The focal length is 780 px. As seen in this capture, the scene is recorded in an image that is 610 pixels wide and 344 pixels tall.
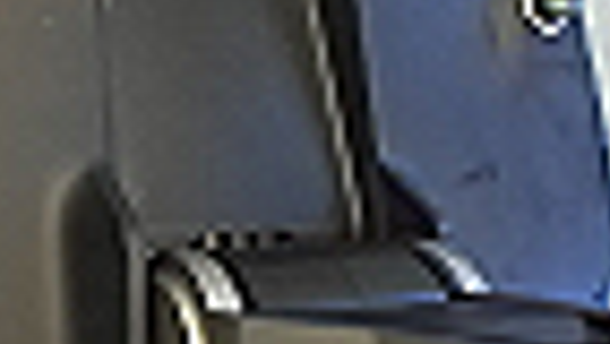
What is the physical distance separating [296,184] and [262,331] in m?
0.21

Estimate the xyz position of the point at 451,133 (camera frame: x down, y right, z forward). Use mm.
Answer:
(-28, 102, 585)

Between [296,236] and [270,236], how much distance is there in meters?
0.02

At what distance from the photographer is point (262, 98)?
0.55 meters

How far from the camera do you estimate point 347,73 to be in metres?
0.57

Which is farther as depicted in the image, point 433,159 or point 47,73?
point 433,159

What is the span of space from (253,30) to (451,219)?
0.19m

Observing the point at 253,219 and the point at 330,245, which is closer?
the point at 330,245

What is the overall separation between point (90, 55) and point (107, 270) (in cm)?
13.0

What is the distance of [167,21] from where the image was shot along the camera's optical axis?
522 mm

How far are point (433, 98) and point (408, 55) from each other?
0.04m

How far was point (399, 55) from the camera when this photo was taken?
574 mm

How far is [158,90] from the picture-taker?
50.4 centimetres

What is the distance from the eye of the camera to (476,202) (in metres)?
0.59

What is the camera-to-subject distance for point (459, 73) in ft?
1.97

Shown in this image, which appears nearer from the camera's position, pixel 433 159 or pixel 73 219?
pixel 73 219

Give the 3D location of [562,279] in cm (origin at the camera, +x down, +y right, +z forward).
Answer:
(8.0, 18.8, 62.1)

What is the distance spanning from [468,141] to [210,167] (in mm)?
197

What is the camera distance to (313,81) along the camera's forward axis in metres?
0.57

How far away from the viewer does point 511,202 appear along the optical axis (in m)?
0.60

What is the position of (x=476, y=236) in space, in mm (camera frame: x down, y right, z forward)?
(46, 118, 579)
